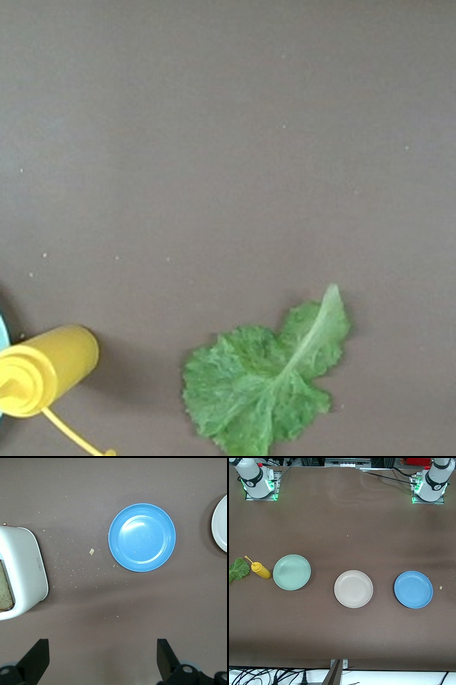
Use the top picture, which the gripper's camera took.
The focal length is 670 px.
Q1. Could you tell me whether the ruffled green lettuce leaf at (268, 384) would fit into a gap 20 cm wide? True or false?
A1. True.

